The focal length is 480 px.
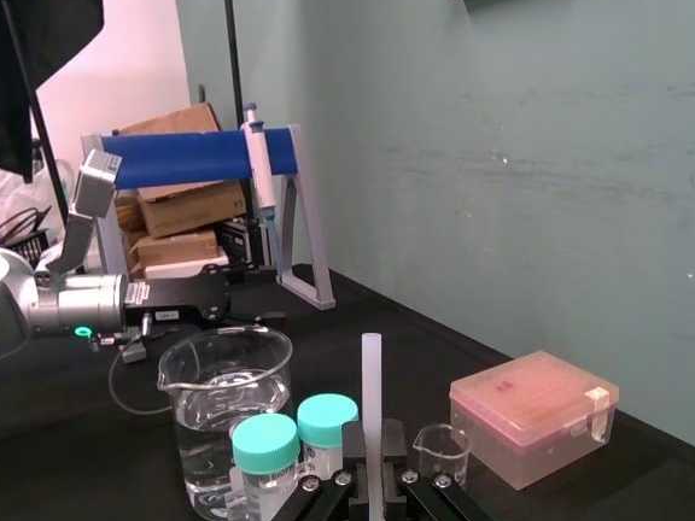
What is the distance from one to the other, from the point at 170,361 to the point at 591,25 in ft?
2.351

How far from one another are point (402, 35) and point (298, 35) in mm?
499

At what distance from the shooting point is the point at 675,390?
680mm

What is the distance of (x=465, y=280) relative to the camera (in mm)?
1006

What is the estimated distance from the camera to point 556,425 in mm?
361

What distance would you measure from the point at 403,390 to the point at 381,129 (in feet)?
2.586

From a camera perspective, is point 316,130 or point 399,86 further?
point 316,130

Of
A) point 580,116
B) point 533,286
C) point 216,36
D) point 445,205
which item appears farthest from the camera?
point 216,36

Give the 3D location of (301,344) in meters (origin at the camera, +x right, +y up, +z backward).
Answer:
(-0.061, -0.109, -0.620)

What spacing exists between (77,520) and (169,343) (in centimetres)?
30.5

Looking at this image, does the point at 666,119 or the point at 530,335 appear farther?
the point at 530,335

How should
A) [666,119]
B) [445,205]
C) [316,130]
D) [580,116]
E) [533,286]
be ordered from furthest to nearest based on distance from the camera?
[316,130] → [445,205] → [533,286] → [580,116] → [666,119]

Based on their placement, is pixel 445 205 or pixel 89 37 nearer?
pixel 445 205

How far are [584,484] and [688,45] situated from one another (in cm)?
54.8

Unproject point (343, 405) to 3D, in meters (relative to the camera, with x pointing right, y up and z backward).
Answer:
(-0.002, -0.082, -0.266)

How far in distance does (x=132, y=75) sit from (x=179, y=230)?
101.0cm

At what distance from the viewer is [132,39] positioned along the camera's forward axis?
232.0 centimetres

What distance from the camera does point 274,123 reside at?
65.84 inches

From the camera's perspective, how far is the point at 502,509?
34.5cm

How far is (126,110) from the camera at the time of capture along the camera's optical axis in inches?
93.24

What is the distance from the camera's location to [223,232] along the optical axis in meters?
1.963

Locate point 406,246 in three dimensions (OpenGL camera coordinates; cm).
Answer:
(14.2, 3.4, -115.9)

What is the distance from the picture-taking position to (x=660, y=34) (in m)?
0.611
